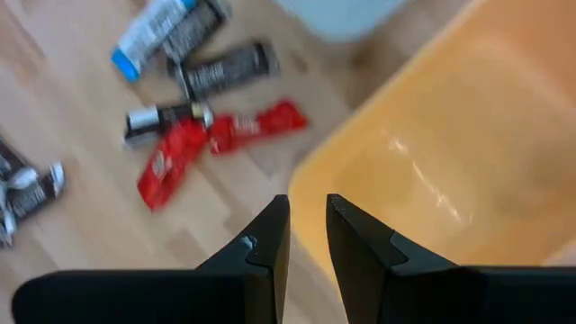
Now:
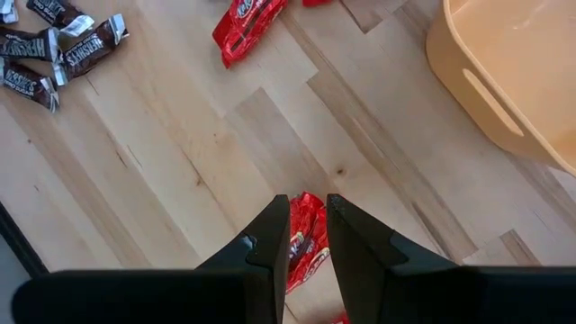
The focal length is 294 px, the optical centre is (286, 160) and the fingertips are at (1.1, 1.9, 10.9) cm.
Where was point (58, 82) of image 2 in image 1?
[7, 227]
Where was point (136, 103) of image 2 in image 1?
[77, 241]
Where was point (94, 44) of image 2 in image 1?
[37, 195]
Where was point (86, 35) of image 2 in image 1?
[31, 188]
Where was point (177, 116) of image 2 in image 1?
[114, 252]
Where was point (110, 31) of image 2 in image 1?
[51, 183]
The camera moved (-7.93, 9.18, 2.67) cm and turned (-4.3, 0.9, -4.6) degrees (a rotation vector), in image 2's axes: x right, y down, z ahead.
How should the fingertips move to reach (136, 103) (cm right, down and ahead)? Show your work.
Same point in image 1: (77, 241)
Lens distortion: small
Corrected for the turn = (77, 241) rotated by (4.3, -0.9, 4.6) degrees = (68, 202)
Disparity in y = 202 - 103 = 99 px
Pixels from centre = 202 - 160 = 42 px
Depth = (focal length × move down - pixels from centre × move ahead) / disparity = (294 × 9.18 - 42 × 2.67) / 99 = (2698.92 - 112.14) / 99 = 2586.78 / 99 = 26.1 cm
Right of the camera = (x - centre x) × depth / focal length = (136 - 286) × 26.1 / 294 = -13.3 cm
Down from the camera = (y - centre y) × depth / focal length = (103 - 160) × 26.1 / 294 = -5.1 cm
Offset = (right, down, depth) - fingertips = (-13.3, -5.1, 26.1) - (1.1, 1.9, 10.9) = (-14.4, -7.0, 15.2) cm
Would the fingertips close on that exact spot? no
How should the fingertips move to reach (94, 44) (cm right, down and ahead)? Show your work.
Same point in image 1: (37, 195)
Lens distortion: small
Corrected for the turn = (37, 195) rotated by (4.3, -0.9, 4.6) degrees = (29, 153)
Disparity in y = 153 - 44 = 109 px
Pixels from centre = 153 - 160 = -7 px
Depth = (focal length × move down - pixels from centre × move ahead) / disparity = (294 × 9.18 - (-7) × 2.67) / 109 = (2698.92 - (-18.69)) / 109 = 2717.61 / 109 = 24.9 cm
Right of the camera ≈ -16.4 cm
Down from the camera ≈ -10.0 cm
Offset = (right, down, depth) - fingertips = (-16.4, -10.0, 24.9) - (1.1, 1.9, 10.9) = (-17.5, -11.9, 14.0) cm
Would the fingertips close on that exact spot? no
